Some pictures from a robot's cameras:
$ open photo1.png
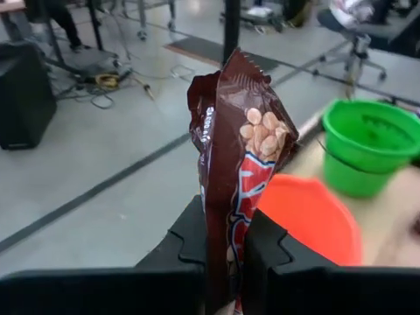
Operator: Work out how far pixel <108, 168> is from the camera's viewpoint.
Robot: The estimated depth of pixel <108, 168> from the camera is 1.9 m.
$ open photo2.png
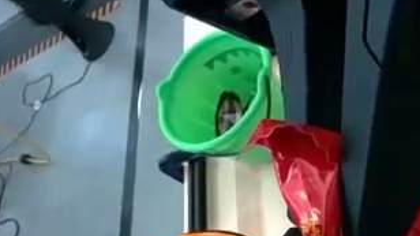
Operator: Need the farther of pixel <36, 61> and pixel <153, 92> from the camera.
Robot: Of the two, pixel <36, 61> and pixel <153, 92>, the farther is pixel <36, 61>.
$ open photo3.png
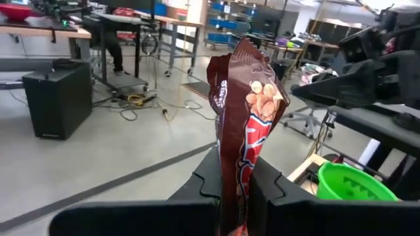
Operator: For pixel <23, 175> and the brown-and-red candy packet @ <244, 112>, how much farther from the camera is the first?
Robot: From the viewpoint, pixel <23, 175> is farther than the brown-and-red candy packet @ <244, 112> by approximately 1.4 m.
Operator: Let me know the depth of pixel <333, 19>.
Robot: Pixel <333, 19> appears at a camera distance of 4.4 m.
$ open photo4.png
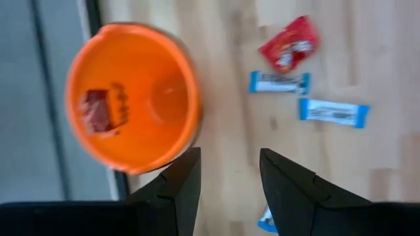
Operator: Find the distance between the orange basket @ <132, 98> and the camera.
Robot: Seen from the camera, the orange basket @ <132, 98> lies at a depth of 0.3 m.
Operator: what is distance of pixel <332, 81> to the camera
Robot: The range from the camera to pixel <332, 81> is 0.3 m.
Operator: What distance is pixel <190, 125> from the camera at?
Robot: In camera coordinates, pixel <190, 125> has a depth of 0.2 m.
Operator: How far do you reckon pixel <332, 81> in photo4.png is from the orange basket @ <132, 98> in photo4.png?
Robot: Measured point to point, pixel <332, 81> in photo4.png and the orange basket @ <132, 98> in photo4.png are 0.3 m apart.
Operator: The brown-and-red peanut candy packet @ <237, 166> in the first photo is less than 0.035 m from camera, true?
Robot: no
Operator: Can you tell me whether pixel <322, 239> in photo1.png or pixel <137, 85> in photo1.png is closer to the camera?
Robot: Depth-wise, of pixel <322, 239> in photo1.png and pixel <137, 85> in photo1.png, the nearer is pixel <322, 239> in photo1.png.
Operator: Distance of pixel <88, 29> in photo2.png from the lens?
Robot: As far as I can tell, pixel <88, 29> in photo2.png is 2.7 m from the camera.
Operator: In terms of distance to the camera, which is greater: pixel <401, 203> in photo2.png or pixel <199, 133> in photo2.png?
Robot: From the camera's viewpoint, the farther of pixel <401, 203> in photo2.png and pixel <199, 133> in photo2.png is pixel <199, 133> in photo2.png.
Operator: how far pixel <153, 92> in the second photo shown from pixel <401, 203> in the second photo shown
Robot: From pixel <153, 92> in the second photo shown to pixel <401, 203> in the second photo shown it is 2.2 m.
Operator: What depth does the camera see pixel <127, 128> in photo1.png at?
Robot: The depth at pixel <127, 128> in photo1.png is 2.2 m.
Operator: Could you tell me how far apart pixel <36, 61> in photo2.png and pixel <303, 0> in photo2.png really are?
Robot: The direct distance between pixel <36, 61> in photo2.png and pixel <303, 0> in photo2.png works out to 3.3 m.
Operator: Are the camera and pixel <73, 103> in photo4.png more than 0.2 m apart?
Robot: yes
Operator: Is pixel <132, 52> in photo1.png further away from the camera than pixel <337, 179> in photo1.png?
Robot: yes
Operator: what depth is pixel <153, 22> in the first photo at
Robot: Pixel <153, 22> in the first photo is at a depth of 4.2 m.
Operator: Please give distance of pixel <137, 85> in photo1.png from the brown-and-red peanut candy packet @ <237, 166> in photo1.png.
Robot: The direct distance between pixel <137, 85> in photo1.png and the brown-and-red peanut candy packet @ <237, 166> in photo1.png works out to 2.9 m.
